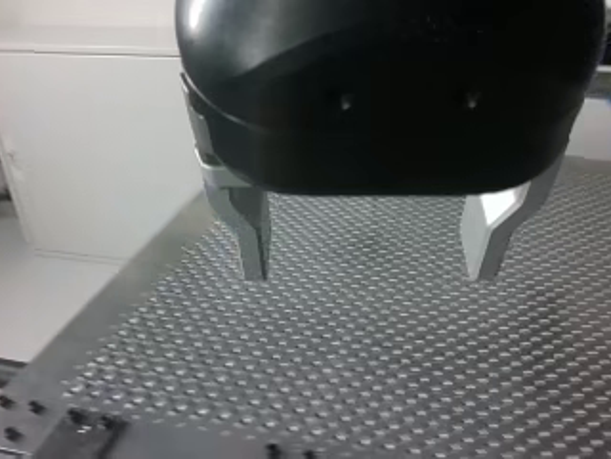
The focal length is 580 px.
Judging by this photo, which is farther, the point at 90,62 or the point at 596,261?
the point at 90,62

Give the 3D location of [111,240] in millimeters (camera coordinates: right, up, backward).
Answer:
(-650, -36, -1973)

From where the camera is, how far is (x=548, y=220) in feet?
2.516

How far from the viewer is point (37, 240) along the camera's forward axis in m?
2.065

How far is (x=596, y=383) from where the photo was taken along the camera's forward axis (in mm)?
507

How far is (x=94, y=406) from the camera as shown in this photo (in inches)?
19.74

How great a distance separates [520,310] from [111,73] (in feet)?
4.575

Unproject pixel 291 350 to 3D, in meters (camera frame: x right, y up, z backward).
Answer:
(-0.014, -0.117, -0.556)

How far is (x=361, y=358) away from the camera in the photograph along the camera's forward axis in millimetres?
544

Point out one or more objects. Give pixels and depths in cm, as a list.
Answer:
- white cabinet [92, 144]: 179.4 cm

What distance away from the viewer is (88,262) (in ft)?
6.764

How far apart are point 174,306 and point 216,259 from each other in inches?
3.97

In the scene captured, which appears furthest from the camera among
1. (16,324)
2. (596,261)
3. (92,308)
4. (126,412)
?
(16,324)

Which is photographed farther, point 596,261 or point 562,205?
point 562,205

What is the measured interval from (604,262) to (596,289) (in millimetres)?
61

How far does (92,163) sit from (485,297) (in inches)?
59.29

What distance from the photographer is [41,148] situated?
1.855 meters

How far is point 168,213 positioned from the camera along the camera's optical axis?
1848 millimetres
